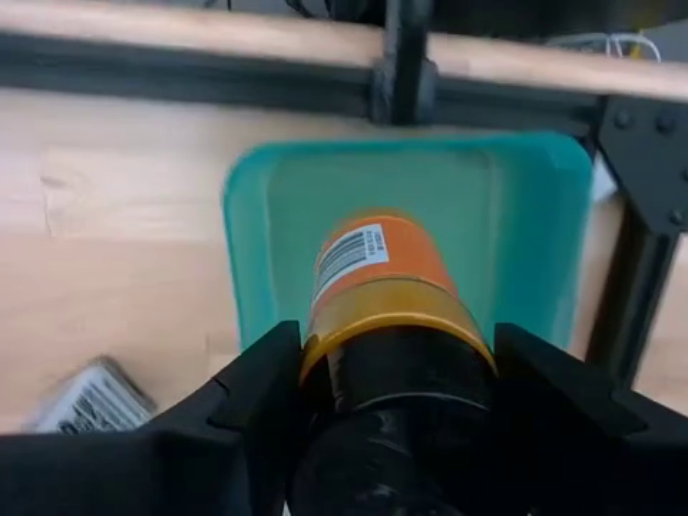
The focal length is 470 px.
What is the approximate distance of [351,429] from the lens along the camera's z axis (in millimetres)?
70

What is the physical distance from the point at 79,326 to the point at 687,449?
24.3 centimetres

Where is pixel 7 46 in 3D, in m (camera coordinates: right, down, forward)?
(-0.124, -0.078, 0.174)

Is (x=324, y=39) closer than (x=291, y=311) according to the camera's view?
Yes

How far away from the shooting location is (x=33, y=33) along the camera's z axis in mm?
177

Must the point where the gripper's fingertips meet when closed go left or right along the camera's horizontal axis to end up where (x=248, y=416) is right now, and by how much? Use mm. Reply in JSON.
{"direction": "left", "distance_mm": 27}

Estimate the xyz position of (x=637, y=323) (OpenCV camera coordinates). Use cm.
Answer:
(15.4, 3.4, 23.7)

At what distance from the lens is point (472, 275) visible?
9.33 inches

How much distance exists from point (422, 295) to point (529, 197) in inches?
5.43

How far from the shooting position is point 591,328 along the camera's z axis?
252 mm

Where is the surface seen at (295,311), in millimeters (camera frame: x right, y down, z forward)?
(-24, 27, 234)

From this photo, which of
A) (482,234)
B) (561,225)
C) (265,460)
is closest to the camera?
(265,460)

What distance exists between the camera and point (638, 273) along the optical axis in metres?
0.228

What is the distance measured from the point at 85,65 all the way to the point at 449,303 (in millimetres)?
169

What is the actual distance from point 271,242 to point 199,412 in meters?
0.159

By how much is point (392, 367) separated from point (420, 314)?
14 mm

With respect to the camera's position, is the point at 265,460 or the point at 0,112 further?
the point at 0,112

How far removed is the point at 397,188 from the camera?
21.9cm

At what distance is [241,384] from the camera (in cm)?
7.3

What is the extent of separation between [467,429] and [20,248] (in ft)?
0.719

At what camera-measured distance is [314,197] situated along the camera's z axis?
0.217 meters

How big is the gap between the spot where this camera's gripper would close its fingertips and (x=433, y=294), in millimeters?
19

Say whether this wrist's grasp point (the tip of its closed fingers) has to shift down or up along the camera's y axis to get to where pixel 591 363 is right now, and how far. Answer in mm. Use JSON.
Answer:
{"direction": "down", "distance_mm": 40}

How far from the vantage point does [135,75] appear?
0.181 metres

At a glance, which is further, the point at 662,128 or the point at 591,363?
the point at 591,363

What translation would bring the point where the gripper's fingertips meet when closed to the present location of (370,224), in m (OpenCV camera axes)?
(-0.006, -0.028, 0.021)

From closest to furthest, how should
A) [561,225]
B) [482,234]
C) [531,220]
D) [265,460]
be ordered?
1. [265,460]
2. [561,225]
3. [531,220]
4. [482,234]
